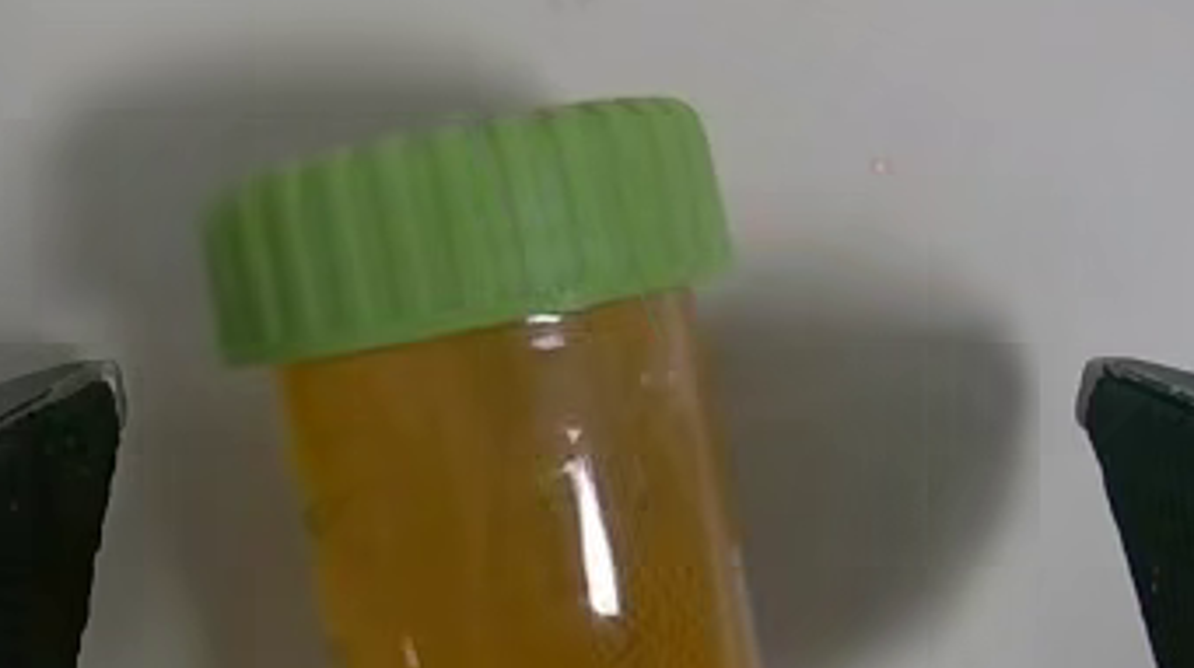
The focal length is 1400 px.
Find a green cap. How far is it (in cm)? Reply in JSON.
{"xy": [460, 225], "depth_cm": 8.3}
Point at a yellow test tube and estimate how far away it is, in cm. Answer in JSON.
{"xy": [533, 634], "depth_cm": 9.0}
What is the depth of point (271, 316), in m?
0.086
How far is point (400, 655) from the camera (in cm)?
9.2
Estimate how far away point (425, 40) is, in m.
0.110
